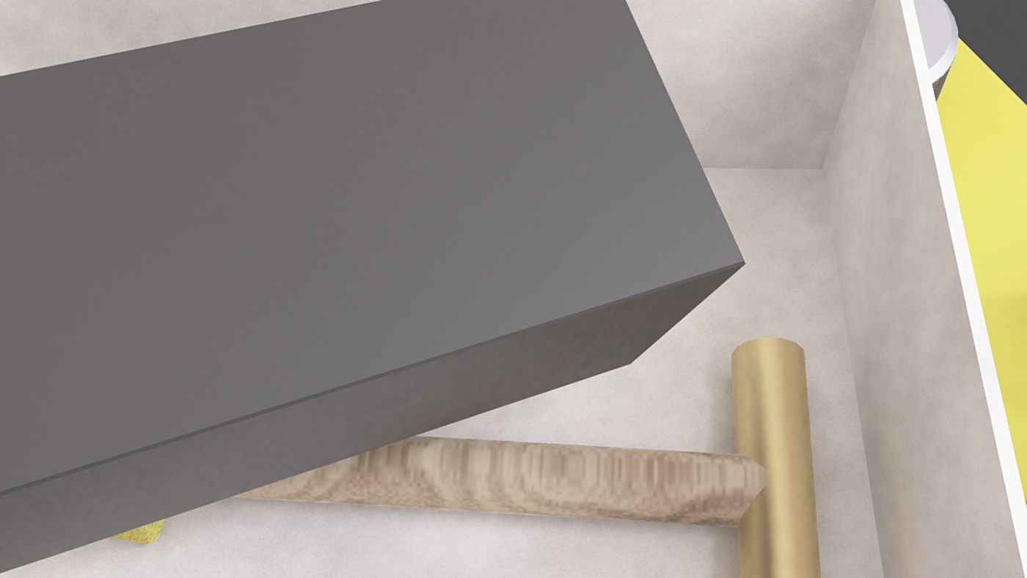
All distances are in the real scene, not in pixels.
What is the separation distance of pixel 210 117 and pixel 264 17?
0.541 feet

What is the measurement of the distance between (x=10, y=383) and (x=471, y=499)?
0.186 m

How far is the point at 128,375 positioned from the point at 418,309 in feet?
0.229

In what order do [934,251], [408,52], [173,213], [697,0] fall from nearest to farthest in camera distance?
1. [173,213]
2. [408,52]
3. [934,251]
4. [697,0]

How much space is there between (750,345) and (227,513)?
196 millimetres

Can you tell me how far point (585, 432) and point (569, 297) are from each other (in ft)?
0.499

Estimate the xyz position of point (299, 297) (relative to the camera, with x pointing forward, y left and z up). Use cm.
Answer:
(30.3, 5.1, -0.2)

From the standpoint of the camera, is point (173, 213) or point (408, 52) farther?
point (408, 52)

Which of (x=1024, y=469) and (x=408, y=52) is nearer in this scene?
(x=408, y=52)

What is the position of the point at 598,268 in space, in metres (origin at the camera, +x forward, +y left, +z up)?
(0.327, -0.022, 0.005)

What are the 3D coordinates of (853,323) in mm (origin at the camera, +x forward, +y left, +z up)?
(479, -129, -13)

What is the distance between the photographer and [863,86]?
47.0cm

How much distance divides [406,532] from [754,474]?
12.2 centimetres

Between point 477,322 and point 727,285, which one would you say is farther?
point 727,285

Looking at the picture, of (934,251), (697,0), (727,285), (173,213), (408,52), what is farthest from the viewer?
(727,285)

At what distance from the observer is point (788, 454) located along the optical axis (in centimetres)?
43.0

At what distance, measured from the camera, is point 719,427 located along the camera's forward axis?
0.466 m

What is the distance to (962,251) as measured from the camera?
36.6 centimetres

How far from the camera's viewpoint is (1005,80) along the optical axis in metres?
1.766

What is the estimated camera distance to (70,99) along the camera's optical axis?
306 mm

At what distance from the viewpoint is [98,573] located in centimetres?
43.4

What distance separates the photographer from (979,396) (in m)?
0.344

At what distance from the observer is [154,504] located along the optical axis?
34.2cm
